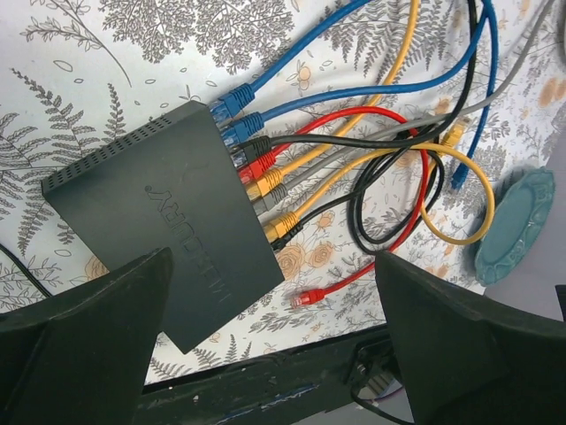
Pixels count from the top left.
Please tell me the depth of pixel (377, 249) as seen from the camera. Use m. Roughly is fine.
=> 0.39m.
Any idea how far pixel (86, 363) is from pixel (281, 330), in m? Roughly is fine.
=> 0.29m.
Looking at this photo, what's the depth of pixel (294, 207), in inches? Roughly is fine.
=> 12in.
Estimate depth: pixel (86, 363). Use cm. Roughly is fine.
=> 8cm.
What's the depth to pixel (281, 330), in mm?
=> 357mm.
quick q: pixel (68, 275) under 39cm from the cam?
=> Yes.
